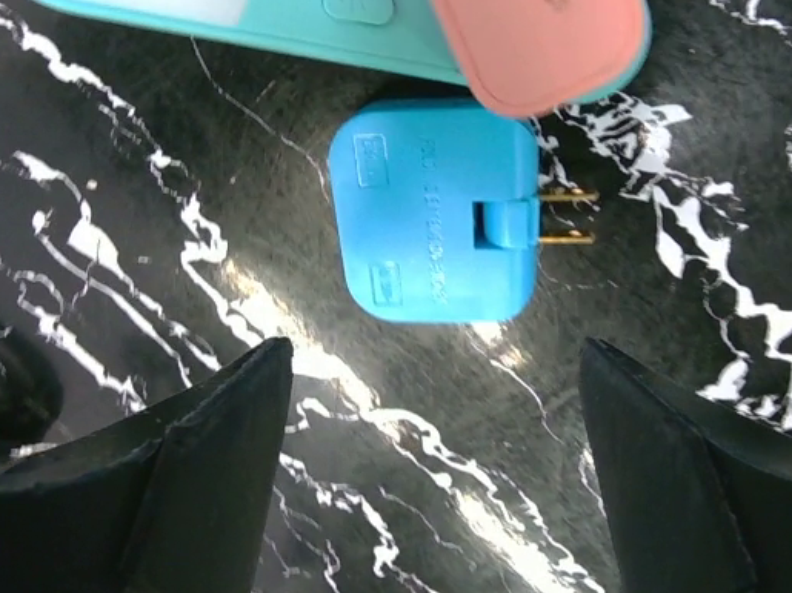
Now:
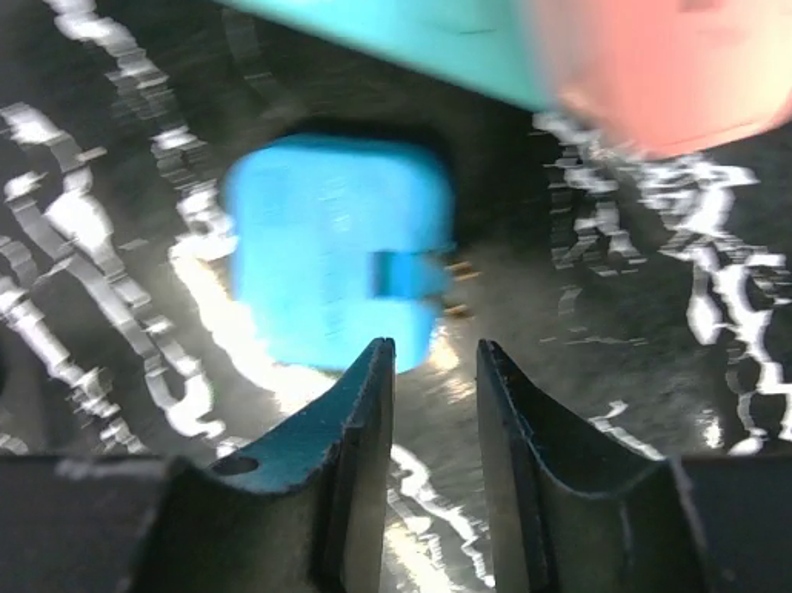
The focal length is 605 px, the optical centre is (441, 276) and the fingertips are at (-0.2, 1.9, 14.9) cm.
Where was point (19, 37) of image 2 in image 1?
[10, 91]
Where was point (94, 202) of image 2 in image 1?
[98, 228]
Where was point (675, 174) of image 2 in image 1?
[619, 119]
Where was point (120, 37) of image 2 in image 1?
[96, 76]
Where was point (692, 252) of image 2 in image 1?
[650, 191]
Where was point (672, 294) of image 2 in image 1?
[638, 233]
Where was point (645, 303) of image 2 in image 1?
[612, 246]
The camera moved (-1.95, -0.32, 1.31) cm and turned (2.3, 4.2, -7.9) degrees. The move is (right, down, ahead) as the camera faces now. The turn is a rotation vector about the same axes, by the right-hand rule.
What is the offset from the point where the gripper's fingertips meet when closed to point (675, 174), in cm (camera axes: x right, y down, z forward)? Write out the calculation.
In image 1: (619, 119)
Lens distortion: small
With the camera's turn undone = (619, 119) rotated by (-2.3, -4.2, 7.9) degrees = (588, 170)
Parallax in x = 588 - 675 = -87 px
Pixels from centre = 588 - 441 = 147 px
Depth = (focal length * move right - pixels from centre * move ahead) / parallax = (605 * (-1.95) - 147 * 1.31) / (-87) = (-1179.75 - 192.57) / (-87) = -1372.32 / (-87) = 15.8 cm
Right of the camera = (x - centre x) * depth / focal length = (675 - 441) * 15.8 / 605 = 6.1 cm
Down from the camera = (y - centre y) * depth / focal length = (174 - 276) * 15.8 / 605 = -2.7 cm
From the fingertips = (right, down, depth) - fingertips = (6.1, -2.7, 15.8) - (-0.2, 1.9, 14.9) = (6.3, -4.6, 0.9) cm
Between the fingers? no
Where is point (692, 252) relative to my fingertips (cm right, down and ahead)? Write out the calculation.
In image 1: (650, 191)
Lens distortion: small
With the camera's turn undone = (650, 191) rotated by (-2.3, -4.2, 7.9) degrees = (609, 243)
Parallax in x = 609 - 692 = -83 px
Pixels from centre = 609 - 441 = 168 px
Depth = (focal length * move right - pixels from centre * move ahead) / parallax = (605 * (-1.95) - 168 * 1.31) / (-83) = (-1179.75 - 220.08) / (-83) = -1399.83 / (-83) = 16.9 cm
Right of the camera = (x - centre x) * depth / focal length = (692 - 441) * 16.9 / 605 = 7.0 cm
Down from the camera = (y - centre y) * depth / focal length = (252 - 276) * 16.9 / 605 = -0.7 cm
From the fingertips = (right, down, depth) - fingertips = (7.0, -0.7, 16.9) - (-0.2, 1.9, 14.9) = (7.2, -2.6, 2.0) cm
Between the fingers? no
